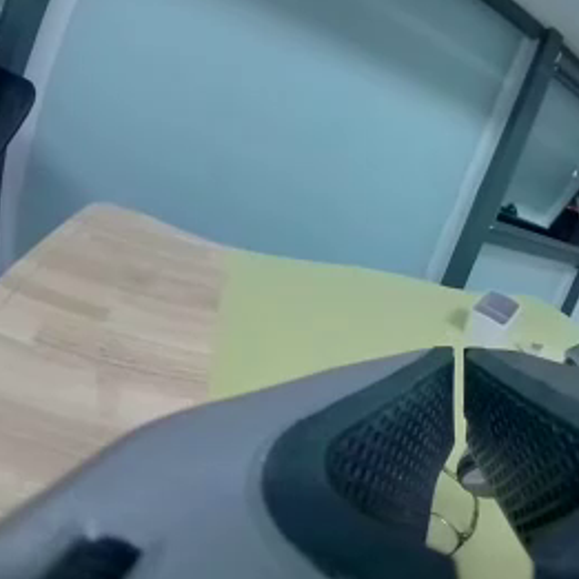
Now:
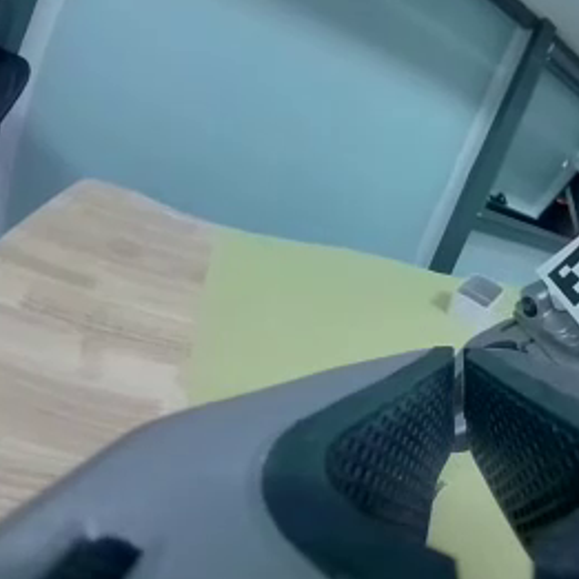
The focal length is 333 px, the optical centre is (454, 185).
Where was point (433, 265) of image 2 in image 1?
[445, 279]
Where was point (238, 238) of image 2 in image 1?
[250, 260]
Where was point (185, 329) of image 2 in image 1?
[201, 360]
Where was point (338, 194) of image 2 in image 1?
[348, 210]
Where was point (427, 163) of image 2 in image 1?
[437, 176]
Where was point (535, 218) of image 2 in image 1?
[547, 228]
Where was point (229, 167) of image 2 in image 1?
[239, 186]
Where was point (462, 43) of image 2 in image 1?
[469, 55]
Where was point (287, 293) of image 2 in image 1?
[302, 318]
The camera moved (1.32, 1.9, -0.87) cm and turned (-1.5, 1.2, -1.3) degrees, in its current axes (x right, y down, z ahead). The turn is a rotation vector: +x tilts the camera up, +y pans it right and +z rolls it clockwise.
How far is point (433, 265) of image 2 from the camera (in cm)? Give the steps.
In image 1: (445, 279)
Lens distortion: small
Without the rotation = (445, 279) rotated by (1.5, -1.2, 1.3) degrees = (436, 269)
Shift in y = 269 - 265 = 4 px, too small to triangulate
Depth ≈ 138.7 cm
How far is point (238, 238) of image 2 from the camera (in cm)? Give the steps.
In image 1: (250, 260)
Lens distortion: too large to triangulate
Depth ≈ 62.0 cm
